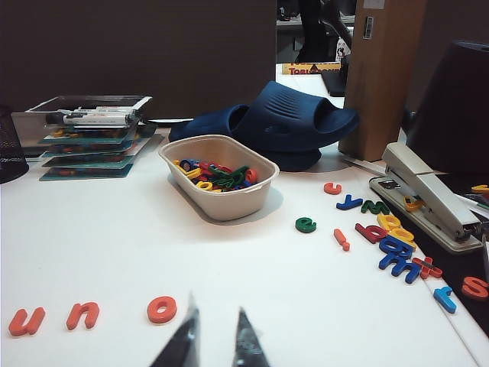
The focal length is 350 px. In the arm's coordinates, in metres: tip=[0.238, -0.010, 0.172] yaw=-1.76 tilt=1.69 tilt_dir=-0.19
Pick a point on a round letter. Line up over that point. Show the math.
Round letter: at (163, 310)
Going straight down, the gripper lands: below the picture
Offset right in the picture ≈ -0.074 m
Offset up in the picture ≈ 0.154 m
Picture right, in the arm's axes = (cos(yaw), sin(yaw)) = (cos(-1.76), sin(-1.76)) = (-0.188, -0.982)
Picture up, in the arm's axes = (-sin(yaw), cos(yaw)) = (0.982, -0.188)
Move = offset right × picture right + offset up × picture up = -0.074 × (-0.188, -0.982) + 0.154 × (0.982, -0.188) = (0.165, 0.044) m
New position = tip + move = (0.238, -0.010) + (0.165, 0.044) = (0.403, 0.034) m
Distance to move = √(0.165² + 0.044²) = 0.171 m
Lined up before the move (within 0.02 m)? 0.171 ≥ 0.02, so no
